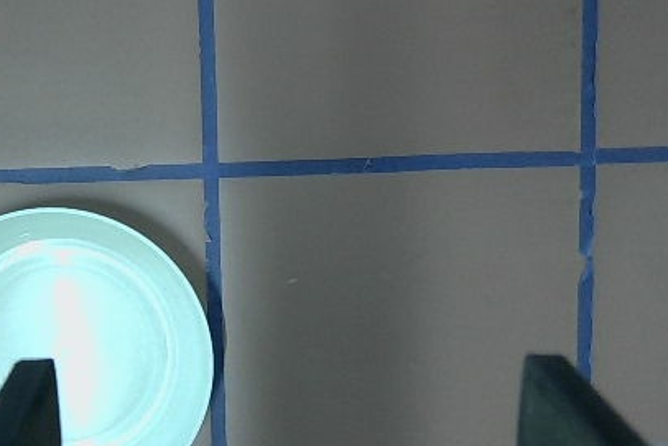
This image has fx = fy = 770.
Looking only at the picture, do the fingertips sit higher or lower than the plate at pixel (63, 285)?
lower
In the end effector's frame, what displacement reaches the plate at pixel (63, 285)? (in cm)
left: 12.6 centimeters, down: 8.7 centimeters, forward: 31.6 centimeters
